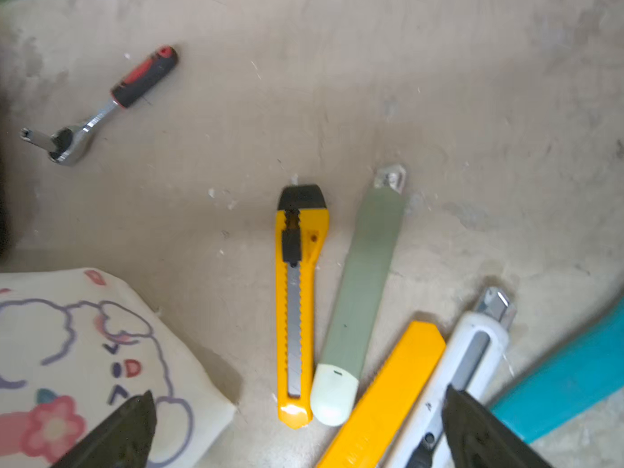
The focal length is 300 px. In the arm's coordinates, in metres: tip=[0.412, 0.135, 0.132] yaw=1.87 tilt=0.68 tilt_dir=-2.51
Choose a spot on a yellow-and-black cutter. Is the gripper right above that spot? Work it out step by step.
Yellow-and-black cutter: at (303, 212)
Going straight down, the gripper lands at: (338, 353)
Gap right in the image ≈ -0.025 m
Gap up in the image ≈ 0.089 m
Image right, in the arm's axes = (cos(yaw), sin(yaw)) = (cos(1.87), sin(1.87)) = (-0.295, 0.956)
Image up, in the arm's axes = (-sin(yaw), cos(yaw)) = (-0.956, -0.295)
Move = gap right · image right + gap up · image up = -0.025 · (-0.295, 0.956) + 0.089 · (-0.956, -0.295) = (-0.078, -0.050) m
Goal = tip + move = (0.412, 0.135) + (-0.078, -0.050) = (0.334, 0.085) m
Distance to move = √((-0.078)² + (-0.050)²) = 0.093 m
Lined up (within 0.02 m)? 0.093 ≥ 0.02, so no
